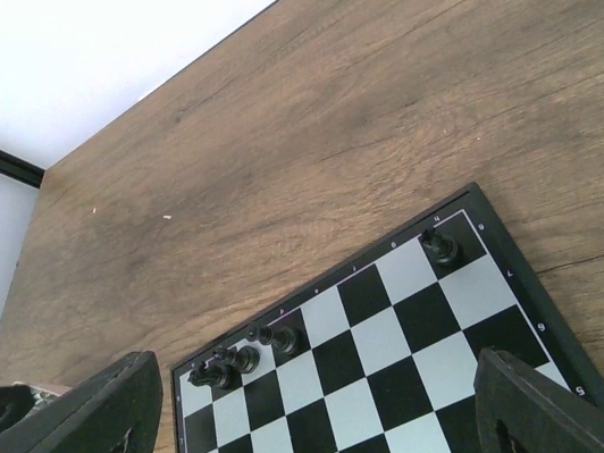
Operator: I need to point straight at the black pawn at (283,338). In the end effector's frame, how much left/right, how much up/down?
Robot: Left by 2.2cm, down by 12.5cm.
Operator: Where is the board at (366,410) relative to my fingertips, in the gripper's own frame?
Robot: Right by 2.9cm, down by 13.5cm, forward by 11.2cm.
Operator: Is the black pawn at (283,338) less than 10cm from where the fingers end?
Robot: No.
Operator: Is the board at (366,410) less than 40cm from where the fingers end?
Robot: Yes.
